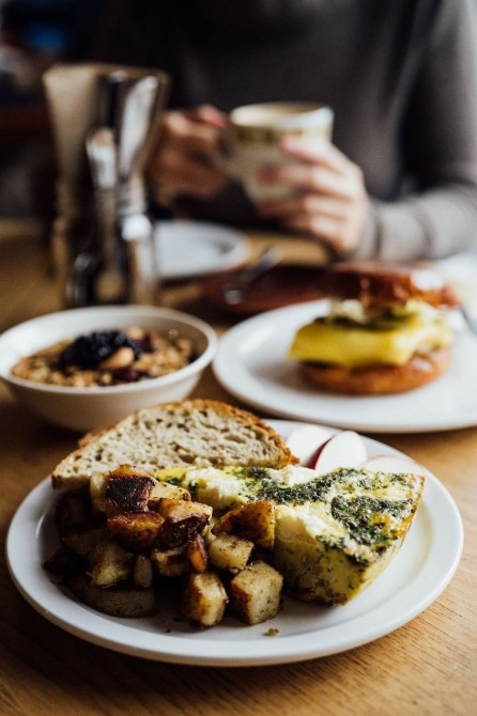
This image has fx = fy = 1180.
Can you estimate how wide the breakfast sandwich actually is?
107 mm
Find the true width of the ceramic mug.
87 mm
Pick the nearer of the white ceramic plate seen at (x=234, y=636) and the slice of bread seen at (x=175, y=441).
the white ceramic plate
I'm trying to tell which is farther from the camera, the ceramic mug or the frittata slice seen at (x=318, y=519).
the ceramic mug
If I set the white ceramic plate seen at (x=234, y=636) beside the frittata slice seen at (x=318, y=519), which one is bigger?
the white ceramic plate
Report the point-to-point distance between the ceramic mug seen at (x=266, y=138) and the white ceramic plate seen at (x=234, y=636).
527 mm
